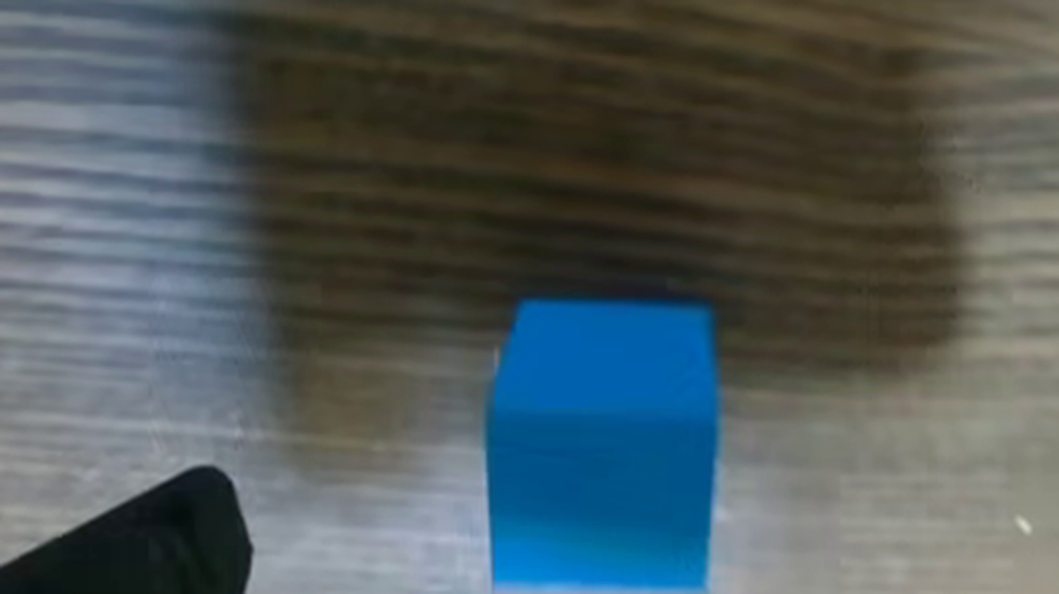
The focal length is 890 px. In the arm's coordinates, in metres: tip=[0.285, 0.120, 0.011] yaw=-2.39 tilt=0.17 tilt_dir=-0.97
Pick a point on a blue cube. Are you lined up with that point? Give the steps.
Blue cube: at (603, 444)
Going straight down, the gripper lands at: (665, 520)
Error right in the picture ≈ -0.007 m
Error up in the picture ≈ 0.010 m
Picture right, in the arm's axes = (cos(yaw), sin(yaw)) = (cos(-2.39), sin(-2.39)) = (-0.731, -0.683)
Picture up, in the arm's axes = (-sin(yaw), cos(yaw)) = (0.683, -0.731)
Move = error right × picture right + error up × picture up = -0.007 × (-0.731, -0.683) + 0.010 × (0.683, -0.731) = (0.012, -0.003) m
Goal = tip + move = (0.285, 0.120) + (0.012, -0.003) = (0.297, 0.117) m
Length of the move = √(0.012² + (-0.003)²) = 0.012 m
Lined up (within 0.02 m)? 0.012 < 0.02, so yes
